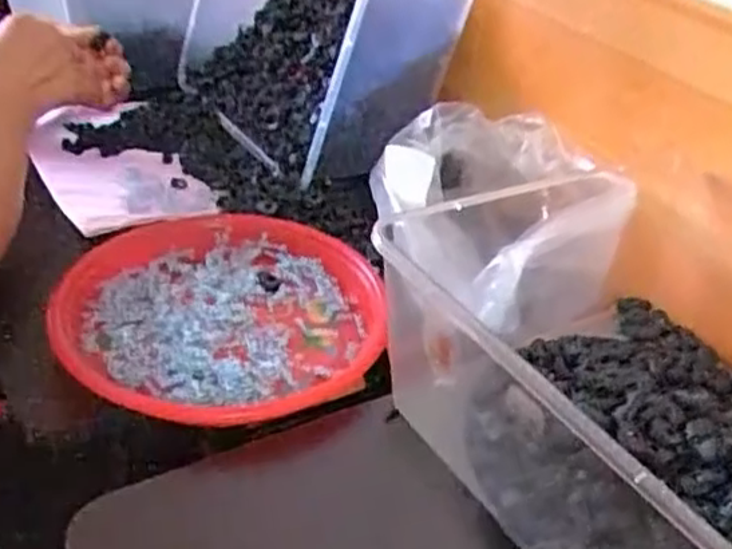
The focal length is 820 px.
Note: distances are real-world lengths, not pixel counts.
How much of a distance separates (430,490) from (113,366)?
0.778 feet

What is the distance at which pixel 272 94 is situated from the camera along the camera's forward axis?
34.12 inches

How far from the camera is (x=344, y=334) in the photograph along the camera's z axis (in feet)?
2.090

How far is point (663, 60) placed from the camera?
674 millimetres

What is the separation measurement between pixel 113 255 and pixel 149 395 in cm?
17.5

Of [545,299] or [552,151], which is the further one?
[552,151]

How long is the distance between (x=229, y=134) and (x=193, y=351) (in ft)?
1.187

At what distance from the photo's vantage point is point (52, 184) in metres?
0.770

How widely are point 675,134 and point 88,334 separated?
1.602 ft

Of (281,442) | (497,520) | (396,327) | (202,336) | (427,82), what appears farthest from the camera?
(427,82)

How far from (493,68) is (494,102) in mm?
38

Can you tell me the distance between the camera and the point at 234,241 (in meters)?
0.707

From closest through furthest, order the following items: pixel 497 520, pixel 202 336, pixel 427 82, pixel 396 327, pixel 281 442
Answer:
pixel 497 520, pixel 281 442, pixel 202 336, pixel 396 327, pixel 427 82

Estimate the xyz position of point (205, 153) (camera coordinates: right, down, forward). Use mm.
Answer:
(-170, -128, 884)

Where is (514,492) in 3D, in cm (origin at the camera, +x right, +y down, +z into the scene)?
(8.9, 13.0, 48.8)

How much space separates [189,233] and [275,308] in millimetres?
116

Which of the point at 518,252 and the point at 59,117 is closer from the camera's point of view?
the point at 518,252

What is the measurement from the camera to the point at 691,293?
65.0cm

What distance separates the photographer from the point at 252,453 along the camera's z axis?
0.530 m

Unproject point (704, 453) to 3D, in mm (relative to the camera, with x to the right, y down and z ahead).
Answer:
(203, 107, 484)

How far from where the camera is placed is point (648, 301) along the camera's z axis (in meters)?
0.678

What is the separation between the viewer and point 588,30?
0.774 metres

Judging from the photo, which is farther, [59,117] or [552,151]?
[59,117]
